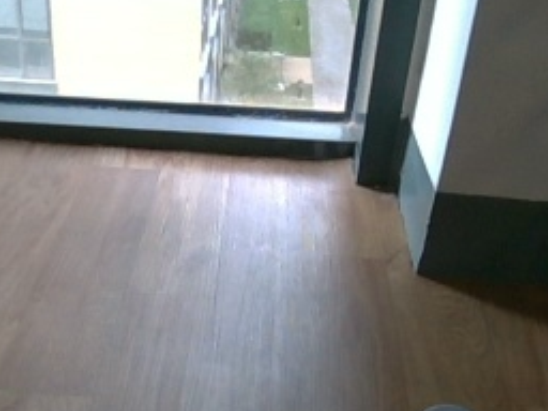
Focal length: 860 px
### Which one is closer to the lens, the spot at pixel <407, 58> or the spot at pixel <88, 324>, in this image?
The spot at pixel <88, 324>

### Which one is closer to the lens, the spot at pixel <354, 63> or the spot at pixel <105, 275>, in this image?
The spot at pixel <105, 275>

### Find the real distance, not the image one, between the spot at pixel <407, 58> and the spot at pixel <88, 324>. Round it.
Approx. 59 centimeters

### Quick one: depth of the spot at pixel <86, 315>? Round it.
Approx. 102 centimeters

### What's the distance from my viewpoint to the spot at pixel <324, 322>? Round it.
Approx. 103 centimeters

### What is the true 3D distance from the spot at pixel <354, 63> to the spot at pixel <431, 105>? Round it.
Approx. 38 centimeters

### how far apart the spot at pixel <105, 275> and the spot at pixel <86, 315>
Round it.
Approx. 10 centimeters

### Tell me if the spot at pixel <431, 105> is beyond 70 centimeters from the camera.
Yep

